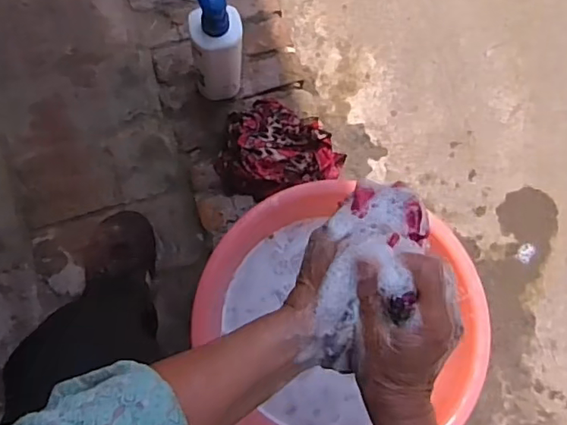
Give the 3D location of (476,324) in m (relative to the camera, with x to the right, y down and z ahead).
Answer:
(0.245, 0.143, 0.714)

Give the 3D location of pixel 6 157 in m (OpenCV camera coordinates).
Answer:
(-0.421, -0.083, 0.818)

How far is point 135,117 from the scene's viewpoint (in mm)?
851

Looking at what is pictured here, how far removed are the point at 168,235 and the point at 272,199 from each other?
192 millimetres

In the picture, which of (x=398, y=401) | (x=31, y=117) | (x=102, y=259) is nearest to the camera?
(x=398, y=401)

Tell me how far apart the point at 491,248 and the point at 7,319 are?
2.552 ft

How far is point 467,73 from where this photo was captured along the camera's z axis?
1008 millimetres

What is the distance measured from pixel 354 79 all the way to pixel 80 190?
0.50m

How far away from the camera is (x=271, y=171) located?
793 millimetres

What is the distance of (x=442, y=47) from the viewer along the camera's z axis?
39.86 inches

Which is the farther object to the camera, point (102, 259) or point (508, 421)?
point (508, 421)

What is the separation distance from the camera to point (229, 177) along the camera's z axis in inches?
32.62

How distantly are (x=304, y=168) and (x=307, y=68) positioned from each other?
0.24m

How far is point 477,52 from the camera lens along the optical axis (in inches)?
40.00

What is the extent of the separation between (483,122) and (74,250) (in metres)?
0.72

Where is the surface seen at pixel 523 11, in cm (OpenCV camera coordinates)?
(43.6, -36.6, 102.4)

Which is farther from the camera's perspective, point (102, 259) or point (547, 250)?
point (547, 250)

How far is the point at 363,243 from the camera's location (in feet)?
1.27

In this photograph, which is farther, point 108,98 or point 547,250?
point 547,250

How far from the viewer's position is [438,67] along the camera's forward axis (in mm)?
1001

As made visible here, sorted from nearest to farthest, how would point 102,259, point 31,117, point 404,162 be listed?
point 102,259
point 31,117
point 404,162

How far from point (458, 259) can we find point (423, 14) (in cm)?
52.1

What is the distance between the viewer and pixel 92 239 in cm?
77.8
